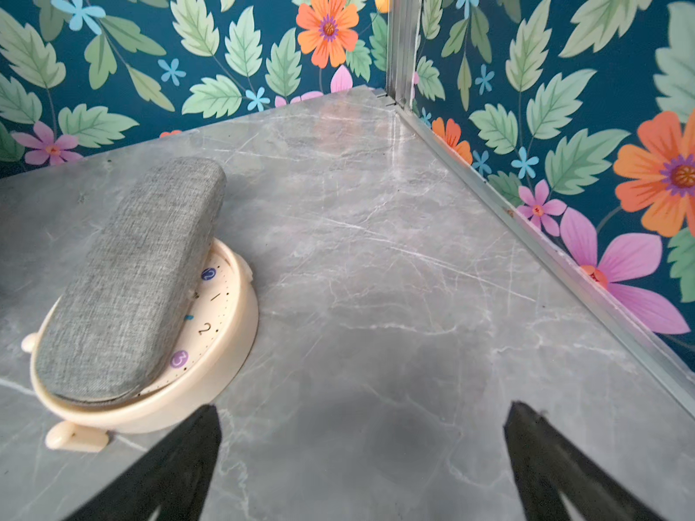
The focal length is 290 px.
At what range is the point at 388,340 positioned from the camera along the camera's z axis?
219 millimetres

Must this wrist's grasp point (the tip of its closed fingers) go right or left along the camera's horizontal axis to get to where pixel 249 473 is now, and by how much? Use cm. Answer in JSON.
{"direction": "left", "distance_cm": 6.0}

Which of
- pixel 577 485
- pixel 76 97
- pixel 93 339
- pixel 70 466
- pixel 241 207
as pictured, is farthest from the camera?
pixel 76 97

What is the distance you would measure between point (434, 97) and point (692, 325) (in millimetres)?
343

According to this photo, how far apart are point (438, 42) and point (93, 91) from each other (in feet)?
1.393

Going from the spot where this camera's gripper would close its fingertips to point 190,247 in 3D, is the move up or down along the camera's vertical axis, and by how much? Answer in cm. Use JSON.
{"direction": "up", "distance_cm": 5.7}

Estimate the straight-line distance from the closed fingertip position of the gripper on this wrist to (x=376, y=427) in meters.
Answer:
0.104

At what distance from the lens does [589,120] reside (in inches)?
9.21

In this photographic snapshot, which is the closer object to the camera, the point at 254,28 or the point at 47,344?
the point at 47,344

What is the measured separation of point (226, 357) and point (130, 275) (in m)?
0.074

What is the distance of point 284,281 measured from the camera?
255 millimetres

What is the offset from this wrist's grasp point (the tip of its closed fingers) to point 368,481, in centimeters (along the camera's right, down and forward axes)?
(0.9, 7.0, 7.4)

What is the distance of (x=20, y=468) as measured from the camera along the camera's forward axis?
0.184 meters

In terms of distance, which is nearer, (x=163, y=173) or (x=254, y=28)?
(x=163, y=173)

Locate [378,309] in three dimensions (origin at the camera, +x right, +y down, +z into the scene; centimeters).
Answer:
(2.5, 3.6, 23.5)

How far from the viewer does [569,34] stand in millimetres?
228

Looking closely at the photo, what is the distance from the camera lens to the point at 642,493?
0.160 metres

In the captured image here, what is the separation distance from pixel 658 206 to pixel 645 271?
0.163ft

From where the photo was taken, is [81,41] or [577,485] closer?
[577,485]

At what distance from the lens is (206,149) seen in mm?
387

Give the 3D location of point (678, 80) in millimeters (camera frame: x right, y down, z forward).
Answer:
(212, -107, 179)

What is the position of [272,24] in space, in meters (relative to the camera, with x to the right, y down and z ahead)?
(-0.098, -0.287, 0.377)

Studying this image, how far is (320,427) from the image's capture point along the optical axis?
0.188 meters

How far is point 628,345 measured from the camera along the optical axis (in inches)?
8.40

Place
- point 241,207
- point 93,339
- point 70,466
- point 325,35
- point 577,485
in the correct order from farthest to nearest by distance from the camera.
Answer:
point 325,35 > point 241,207 > point 70,466 > point 93,339 > point 577,485

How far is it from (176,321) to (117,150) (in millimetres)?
342

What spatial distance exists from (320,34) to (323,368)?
42.0 centimetres
